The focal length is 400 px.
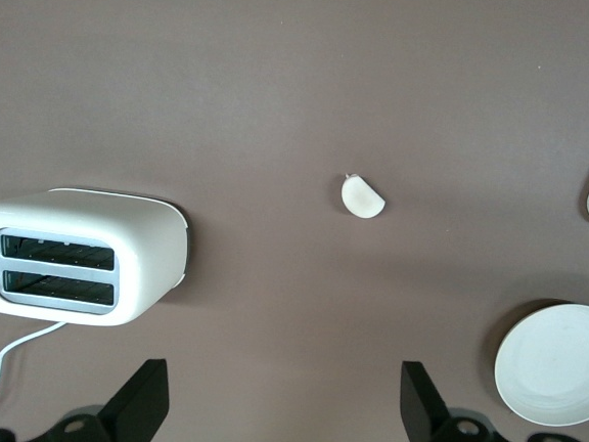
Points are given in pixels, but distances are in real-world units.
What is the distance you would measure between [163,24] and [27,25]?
0.608 feet

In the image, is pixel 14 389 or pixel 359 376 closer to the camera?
pixel 359 376

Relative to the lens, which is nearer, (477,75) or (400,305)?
(477,75)

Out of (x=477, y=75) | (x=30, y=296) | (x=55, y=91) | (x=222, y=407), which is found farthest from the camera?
(x=222, y=407)

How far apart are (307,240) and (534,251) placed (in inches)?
12.97

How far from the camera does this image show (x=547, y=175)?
536mm

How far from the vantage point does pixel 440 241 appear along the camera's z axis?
0.565m

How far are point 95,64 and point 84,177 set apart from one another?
0.514 ft

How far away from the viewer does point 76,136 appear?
0.575 m

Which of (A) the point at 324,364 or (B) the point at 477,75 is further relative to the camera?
(A) the point at 324,364

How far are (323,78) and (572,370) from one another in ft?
1.884

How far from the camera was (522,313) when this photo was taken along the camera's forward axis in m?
0.575

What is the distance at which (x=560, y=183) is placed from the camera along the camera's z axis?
0.537m

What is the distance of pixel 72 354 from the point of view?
639 millimetres

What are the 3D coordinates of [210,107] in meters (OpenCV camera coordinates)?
(-0.116, -0.155, 0.555)

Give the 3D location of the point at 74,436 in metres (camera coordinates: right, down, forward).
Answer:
(-0.056, 0.055, 0.100)

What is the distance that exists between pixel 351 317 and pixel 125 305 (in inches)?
12.50

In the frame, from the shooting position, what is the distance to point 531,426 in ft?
1.992

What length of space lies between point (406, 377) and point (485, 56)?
51.0 centimetres

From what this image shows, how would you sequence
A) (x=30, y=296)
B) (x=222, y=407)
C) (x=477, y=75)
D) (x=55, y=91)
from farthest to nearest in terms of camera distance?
(x=222, y=407)
(x=55, y=91)
(x=477, y=75)
(x=30, y=296)

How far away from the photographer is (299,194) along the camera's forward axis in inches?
22.35

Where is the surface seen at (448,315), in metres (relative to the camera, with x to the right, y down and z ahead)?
(0.232, 0.143, 0.583)

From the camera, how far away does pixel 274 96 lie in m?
0.546
